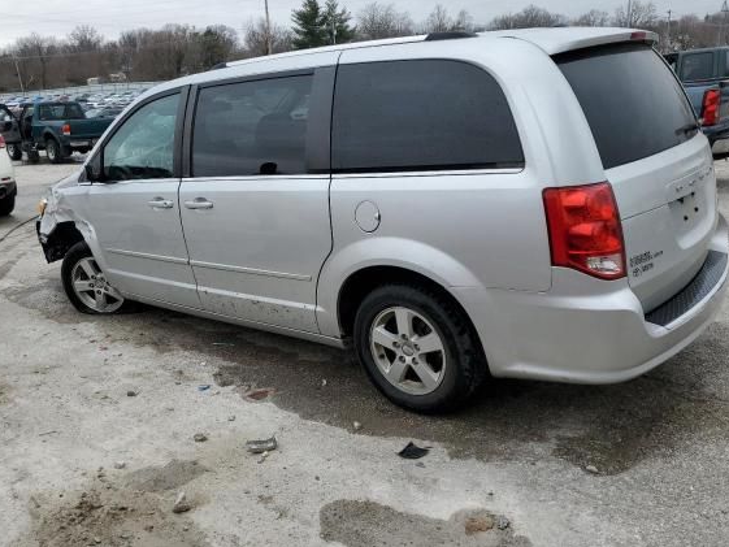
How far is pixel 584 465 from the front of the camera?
303 centimetres

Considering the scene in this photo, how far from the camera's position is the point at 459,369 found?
3.24 metres

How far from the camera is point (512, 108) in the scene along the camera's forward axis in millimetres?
2858

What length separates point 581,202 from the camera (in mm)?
2716

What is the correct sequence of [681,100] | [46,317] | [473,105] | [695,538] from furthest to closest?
1. [46,317]
2. [681,100]
3. [473,105]
4. [695,538]

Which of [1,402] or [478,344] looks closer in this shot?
[478,344]

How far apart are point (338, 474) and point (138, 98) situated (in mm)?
3047

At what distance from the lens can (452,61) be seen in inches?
121

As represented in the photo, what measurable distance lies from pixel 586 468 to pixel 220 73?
3.03 meters

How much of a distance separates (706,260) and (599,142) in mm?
1144

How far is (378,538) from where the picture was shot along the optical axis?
8.77ft

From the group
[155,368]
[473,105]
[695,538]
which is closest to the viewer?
[695,538]

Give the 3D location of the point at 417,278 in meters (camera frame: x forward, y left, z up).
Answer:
(3.28, -0.26, -0.02)

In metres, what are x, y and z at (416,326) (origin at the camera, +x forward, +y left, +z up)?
(3.39, -0.26, -0.27)

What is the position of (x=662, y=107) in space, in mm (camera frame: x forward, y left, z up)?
(3373, -1489, 833)

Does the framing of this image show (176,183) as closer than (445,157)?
No

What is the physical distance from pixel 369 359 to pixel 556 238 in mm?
1305

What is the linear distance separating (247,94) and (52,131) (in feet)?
59.5

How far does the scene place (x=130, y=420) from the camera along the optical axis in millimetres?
3738

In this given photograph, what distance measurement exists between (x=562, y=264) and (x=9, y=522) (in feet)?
8.45

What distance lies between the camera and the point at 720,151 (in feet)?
29.2

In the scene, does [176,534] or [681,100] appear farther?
[681,100]

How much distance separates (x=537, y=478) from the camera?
2976 mm
